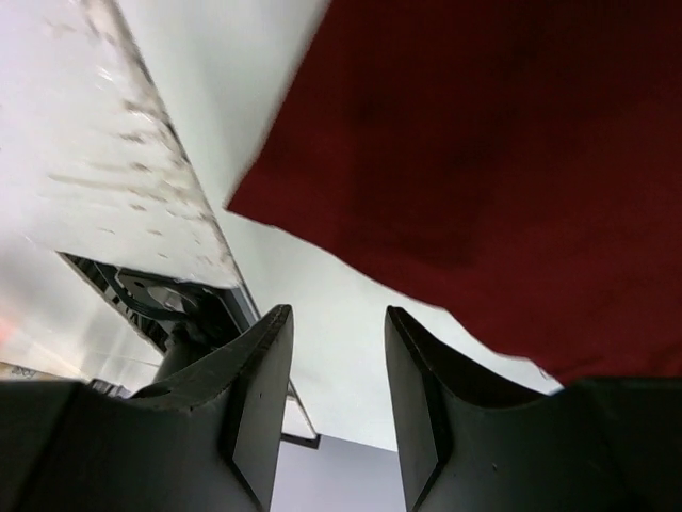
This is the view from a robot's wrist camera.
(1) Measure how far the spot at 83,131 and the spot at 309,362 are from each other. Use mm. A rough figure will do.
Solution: 211 mm
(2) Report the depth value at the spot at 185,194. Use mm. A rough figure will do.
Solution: 175 mm
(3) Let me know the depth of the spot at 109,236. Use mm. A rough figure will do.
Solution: 219 mm
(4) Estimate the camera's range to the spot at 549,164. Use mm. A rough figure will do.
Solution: 119 mm
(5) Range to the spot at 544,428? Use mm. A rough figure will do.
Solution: 38 mm
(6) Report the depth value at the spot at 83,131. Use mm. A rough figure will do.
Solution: 157 mm
